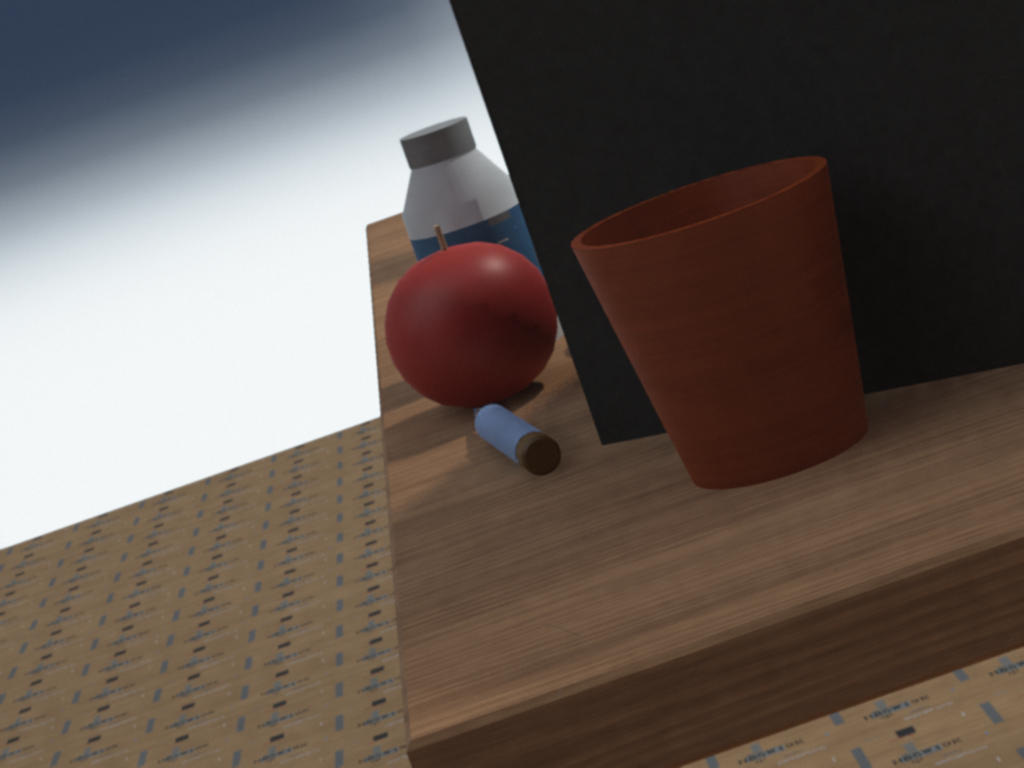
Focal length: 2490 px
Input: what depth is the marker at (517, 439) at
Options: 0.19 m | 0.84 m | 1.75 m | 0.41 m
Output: 0.84 m
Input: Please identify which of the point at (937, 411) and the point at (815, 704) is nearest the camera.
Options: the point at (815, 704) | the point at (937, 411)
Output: the point at (815, 704)
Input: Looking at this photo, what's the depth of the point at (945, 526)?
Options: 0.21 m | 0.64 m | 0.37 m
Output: 0.64 m
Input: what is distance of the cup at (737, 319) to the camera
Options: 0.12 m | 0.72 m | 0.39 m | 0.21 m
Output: 0.72 m
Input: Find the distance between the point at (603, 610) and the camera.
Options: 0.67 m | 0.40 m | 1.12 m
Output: 0.67 m
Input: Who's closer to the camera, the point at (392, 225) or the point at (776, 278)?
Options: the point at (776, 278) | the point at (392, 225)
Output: the point at (776, 278)
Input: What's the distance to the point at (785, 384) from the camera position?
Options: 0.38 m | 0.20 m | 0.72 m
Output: 0.72 m
